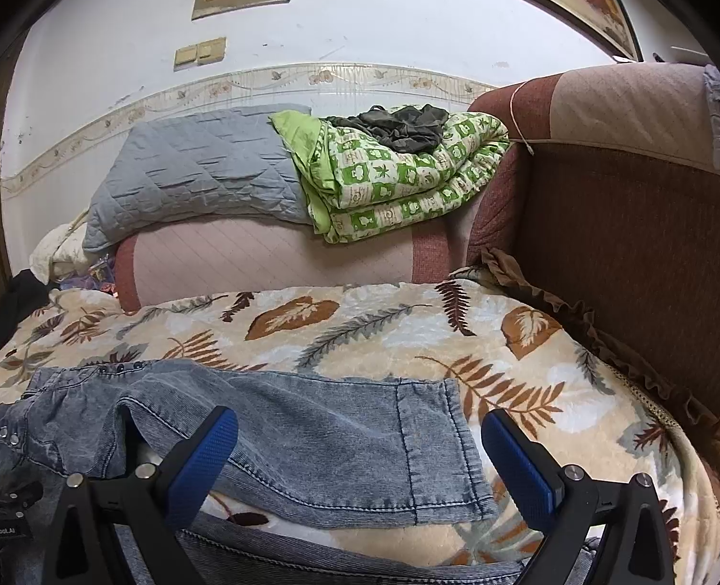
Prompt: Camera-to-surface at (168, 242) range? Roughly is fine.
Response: About 539 millimetres from the camera.

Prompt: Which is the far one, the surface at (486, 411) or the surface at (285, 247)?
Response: The surface at (285, 247) is the farther one.

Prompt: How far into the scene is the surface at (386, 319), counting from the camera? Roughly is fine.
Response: That's 463 millimetres.

